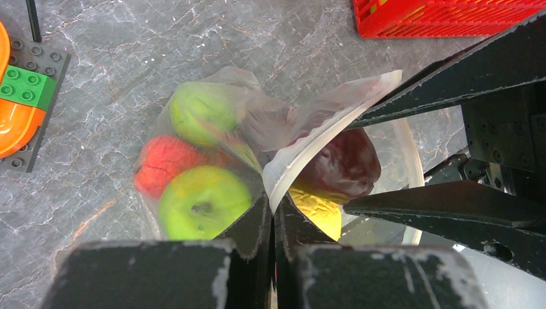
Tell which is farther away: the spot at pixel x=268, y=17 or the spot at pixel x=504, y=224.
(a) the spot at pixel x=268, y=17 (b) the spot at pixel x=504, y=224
a
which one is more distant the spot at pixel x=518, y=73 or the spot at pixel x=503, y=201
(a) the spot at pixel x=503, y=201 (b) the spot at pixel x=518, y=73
a
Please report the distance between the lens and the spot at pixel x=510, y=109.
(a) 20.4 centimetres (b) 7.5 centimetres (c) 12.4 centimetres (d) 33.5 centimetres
c
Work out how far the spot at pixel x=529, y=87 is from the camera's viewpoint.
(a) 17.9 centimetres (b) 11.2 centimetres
b
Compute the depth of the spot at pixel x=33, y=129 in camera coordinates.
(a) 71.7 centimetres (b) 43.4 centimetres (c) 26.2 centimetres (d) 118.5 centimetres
c
